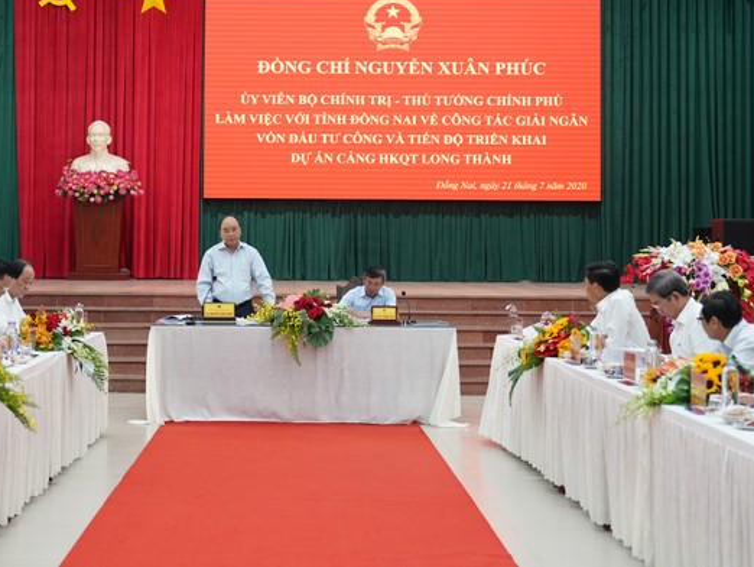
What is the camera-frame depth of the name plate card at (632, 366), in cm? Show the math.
Opposite edges: (631, 349), (630, 383)
True size parallel to the image plane ≈ 14.9 cm
Size in the image = √((631 − 630)² + (383 − 349)²) = 34 px
Focal length ≈ 1140 px
Depth = focal length × true size / size in the image = 1140 × 14.9 / 34 = 499.6 cm
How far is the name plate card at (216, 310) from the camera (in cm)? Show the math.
Opposite edges: (201, 311), (235, 311)
True size parallel to the image plane ≈ 24.0 cm
Size in the image = 235 − 201 = 34 px
Depth = focal length × true size / size in the image = 1140 × 24.0 / 34 = 804.7 cm
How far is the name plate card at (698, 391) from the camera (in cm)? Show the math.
Opposite edges: (699, 372), (698, 411)
True size parallel to the image plane ≈ 14.2 cm
Size in the image = √((699 − 698)² + (411 − 372)²) = 39 px
Depth = focal length × true size / size in the image = 1140 × 14.2 / 39 = 415.1 cm
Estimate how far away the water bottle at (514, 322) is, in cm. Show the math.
Opposite edges: (511, 303), (517, 336)
True size parallel to the image plane ≈ 21.7 cm
Size in the image = √((517 − 511)² + (336 − 303)²) = 34 px
Depth = focal length × true size / size in the image = 1140 × 21.7 / 34 = 727.6 cm
